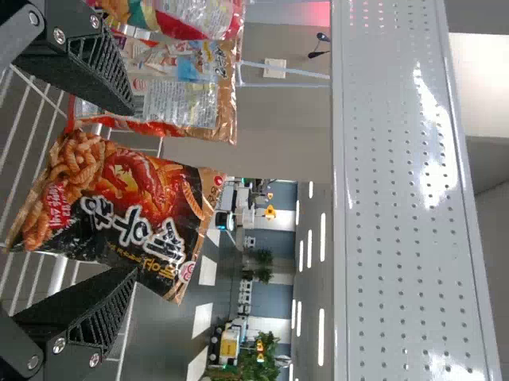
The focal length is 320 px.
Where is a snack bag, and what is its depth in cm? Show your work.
Position in the image: (114, 205)
Edges: (34, 185), (203, 238)
Size in pixels = √((203 - 34)² + (238 - 185)²) = 177 px
Actual size ≈ 19.1 cm
Distance from the camera = focal length · actual size / size in pixels = 320 · 19.1 / 177 = 34.5 cm
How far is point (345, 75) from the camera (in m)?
0.474
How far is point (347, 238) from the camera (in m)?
0.397
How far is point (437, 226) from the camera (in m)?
0.405
